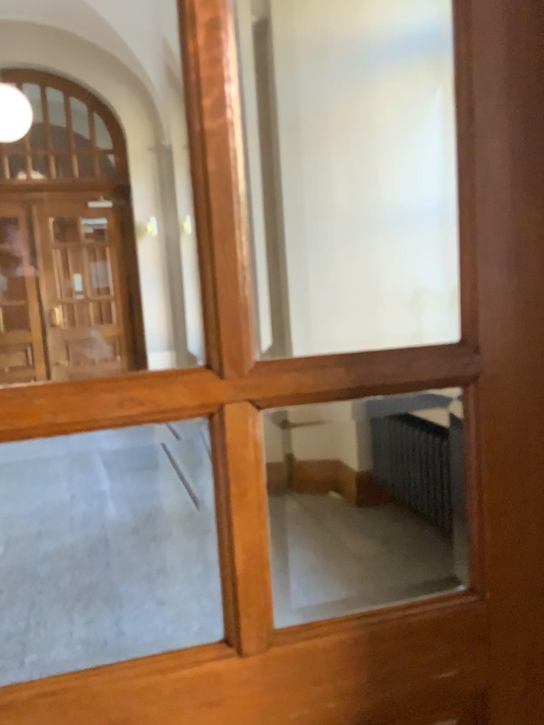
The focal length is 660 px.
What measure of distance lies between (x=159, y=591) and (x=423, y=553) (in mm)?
1412

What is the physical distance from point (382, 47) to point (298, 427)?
2.63m

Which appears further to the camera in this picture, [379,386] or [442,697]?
[442,697]

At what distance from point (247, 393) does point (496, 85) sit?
0.54 m

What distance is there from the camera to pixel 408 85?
4.26 m

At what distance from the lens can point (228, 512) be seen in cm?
87

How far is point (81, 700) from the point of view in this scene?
84 cm

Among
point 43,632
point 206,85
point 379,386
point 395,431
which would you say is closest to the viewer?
point 206,85

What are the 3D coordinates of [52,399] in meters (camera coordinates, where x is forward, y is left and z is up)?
(0.78, 0.26, -0.04)

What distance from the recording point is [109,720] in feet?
2.76

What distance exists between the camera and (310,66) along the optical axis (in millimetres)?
4338

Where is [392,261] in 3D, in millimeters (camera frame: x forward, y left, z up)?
(4463, -818, 689)

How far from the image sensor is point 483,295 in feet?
3.04

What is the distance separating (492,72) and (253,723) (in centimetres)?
95

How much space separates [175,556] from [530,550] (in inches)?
116

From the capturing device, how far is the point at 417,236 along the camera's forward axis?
4424 mm

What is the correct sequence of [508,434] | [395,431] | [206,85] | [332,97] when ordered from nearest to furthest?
[206,85] → [508,434] → [395,431] → [332,97]

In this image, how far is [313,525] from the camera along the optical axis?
4.03 metres

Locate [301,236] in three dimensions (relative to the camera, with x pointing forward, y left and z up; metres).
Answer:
(4.52, -0.20, 0.87)

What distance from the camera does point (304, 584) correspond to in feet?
10.9

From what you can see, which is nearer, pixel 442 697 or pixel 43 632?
pixel 442 697

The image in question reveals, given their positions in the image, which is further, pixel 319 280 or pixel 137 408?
pixel 319 280

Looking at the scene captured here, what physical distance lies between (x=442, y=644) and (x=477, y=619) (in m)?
0.06
